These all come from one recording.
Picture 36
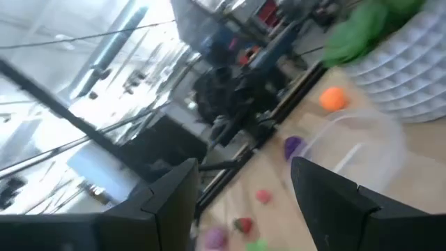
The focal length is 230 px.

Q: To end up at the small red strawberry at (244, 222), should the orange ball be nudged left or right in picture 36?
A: Left.
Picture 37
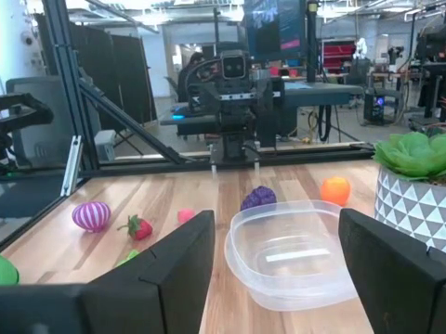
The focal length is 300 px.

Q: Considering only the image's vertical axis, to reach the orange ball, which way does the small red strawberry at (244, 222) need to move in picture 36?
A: Up.
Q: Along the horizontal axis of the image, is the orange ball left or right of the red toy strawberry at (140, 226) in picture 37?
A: Right.
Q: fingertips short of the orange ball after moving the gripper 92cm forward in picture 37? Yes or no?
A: No.
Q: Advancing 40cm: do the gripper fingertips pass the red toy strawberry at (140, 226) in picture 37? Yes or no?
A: Yes.
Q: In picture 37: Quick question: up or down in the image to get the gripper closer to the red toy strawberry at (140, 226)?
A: Down.
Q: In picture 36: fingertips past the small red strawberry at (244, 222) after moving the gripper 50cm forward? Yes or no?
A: Yes.
